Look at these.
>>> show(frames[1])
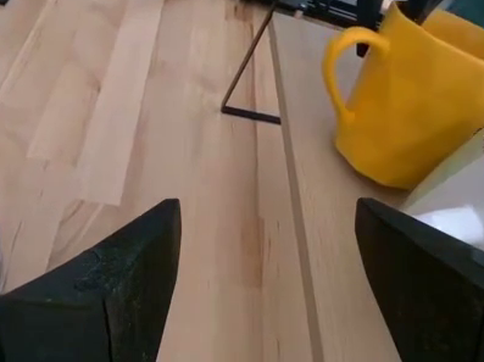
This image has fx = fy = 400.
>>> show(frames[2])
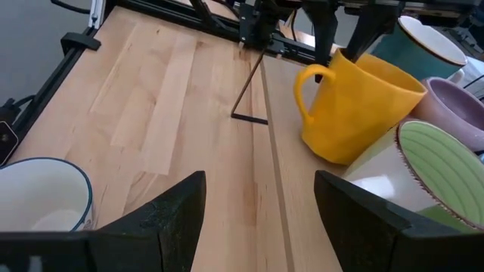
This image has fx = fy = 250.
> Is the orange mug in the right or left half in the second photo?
right
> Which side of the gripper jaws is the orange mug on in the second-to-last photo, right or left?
right
